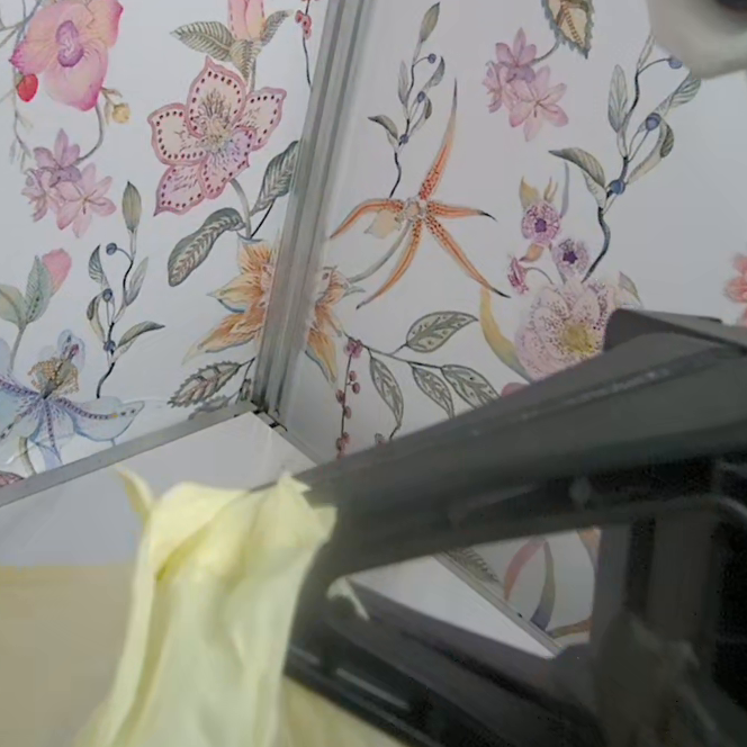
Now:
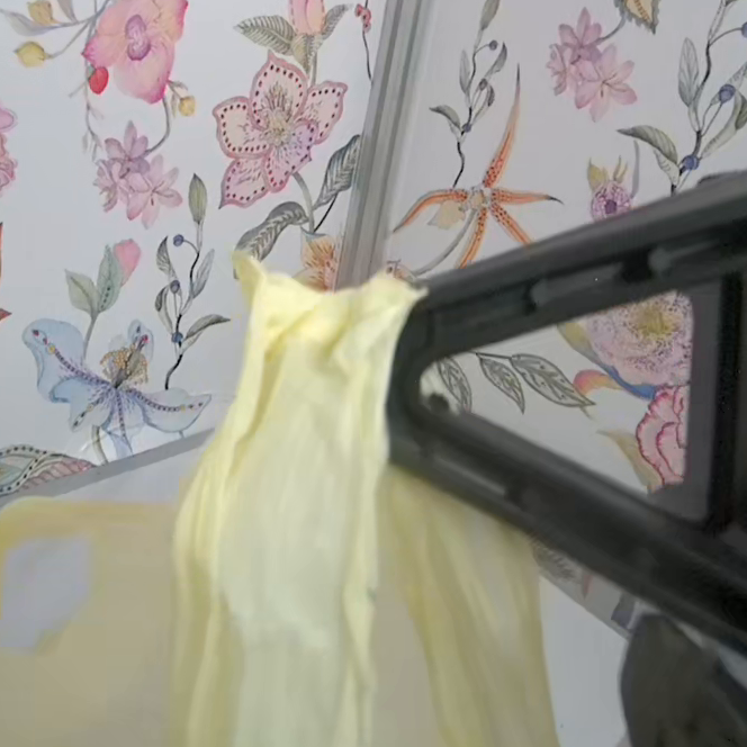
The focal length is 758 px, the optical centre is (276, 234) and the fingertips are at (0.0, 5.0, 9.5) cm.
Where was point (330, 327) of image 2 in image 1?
[229, 553]
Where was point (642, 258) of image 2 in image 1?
[563, 486]
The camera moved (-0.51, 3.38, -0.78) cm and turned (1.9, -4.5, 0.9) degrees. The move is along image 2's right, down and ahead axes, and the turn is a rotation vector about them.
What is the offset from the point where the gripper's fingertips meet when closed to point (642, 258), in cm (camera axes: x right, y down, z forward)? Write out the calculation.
Same point in image 1: (563, 486)
Lens distortion: small
Corrected for the turn = (563, 486) rotated by (-1.9, 4.5, -0.9) degrees = (642, 518)
Disparity in y = 518 − 258 = 260 px
Pixels from centre = 518 − 234 = 284 px
Depth = (focal length × move down − pixels from centre × move ahead) / disparity = (758 × 3.38 − 284 × (-0.78)) / 260 = (2562.04 − (-221.52)) / 260 = 2783.56 / 260 = 10.7 cm
Right of the camera = (x − centre x) × depth / focal length = (642 − 276) × 10.7 / 758 = 5.2 cm
Down from the camera = (y − centre y) × depth / focal length = (258 − 234) × 10.7 / 758 = 0.3 cm
Offset = (right, down, depth) − fingertips = (5.2, 0.3, 10.7) − (0.0, 5.0, 9.5) = (5.2, -4.7, 1.2) cm
Would the fingertips close on that exact spot? no
